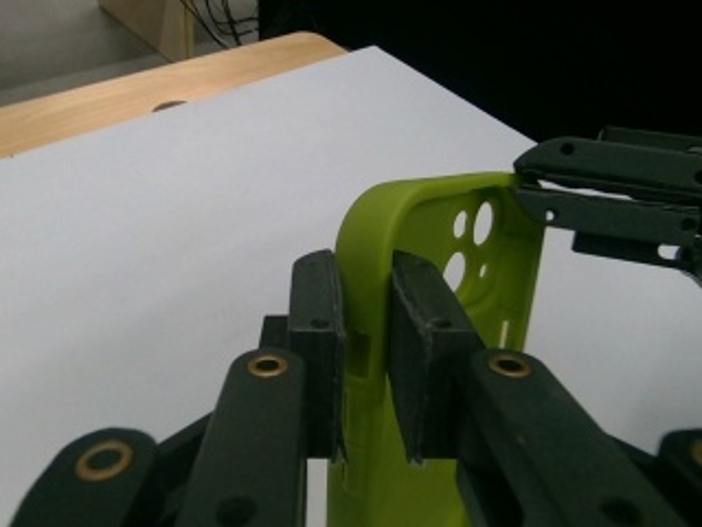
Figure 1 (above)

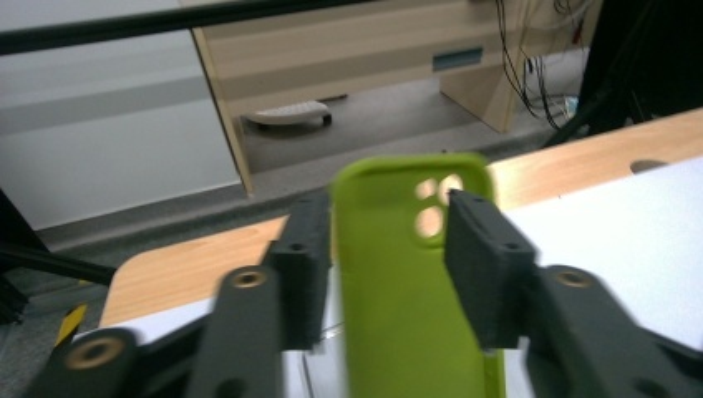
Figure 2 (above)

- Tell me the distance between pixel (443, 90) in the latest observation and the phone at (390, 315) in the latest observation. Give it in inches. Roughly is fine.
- approx. 80 inches
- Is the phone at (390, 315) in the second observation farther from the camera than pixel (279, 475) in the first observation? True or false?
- true
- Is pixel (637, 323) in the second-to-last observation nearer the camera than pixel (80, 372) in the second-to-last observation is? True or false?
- false
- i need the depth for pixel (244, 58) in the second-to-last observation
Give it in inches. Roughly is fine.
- approx. 20 inches
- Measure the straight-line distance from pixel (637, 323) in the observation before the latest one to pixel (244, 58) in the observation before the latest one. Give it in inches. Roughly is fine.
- approx. 18 inches
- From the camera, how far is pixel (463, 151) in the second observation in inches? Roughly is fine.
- approx. 62 inches
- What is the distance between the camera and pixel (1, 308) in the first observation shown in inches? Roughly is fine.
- approx. 10 inches
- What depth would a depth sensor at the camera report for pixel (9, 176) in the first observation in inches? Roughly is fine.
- approx. 12 inches
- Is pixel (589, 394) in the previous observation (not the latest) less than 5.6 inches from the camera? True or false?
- false
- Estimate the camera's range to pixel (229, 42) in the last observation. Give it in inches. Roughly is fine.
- approx. 44 inches
